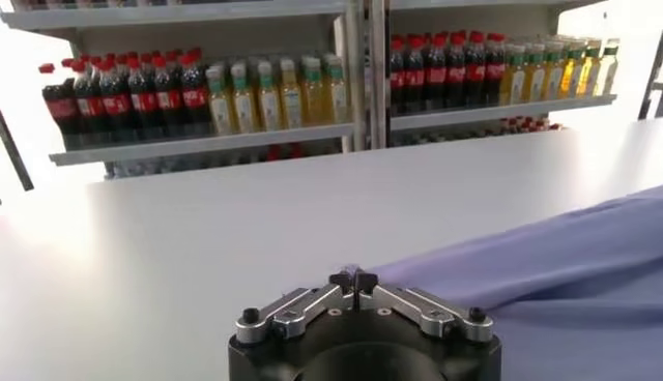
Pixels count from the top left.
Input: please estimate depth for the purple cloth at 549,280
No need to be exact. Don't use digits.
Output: Ten inches
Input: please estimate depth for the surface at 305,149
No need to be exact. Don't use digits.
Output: Fifty-two inches
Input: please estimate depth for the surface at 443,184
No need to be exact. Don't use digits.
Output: Seventeen inches
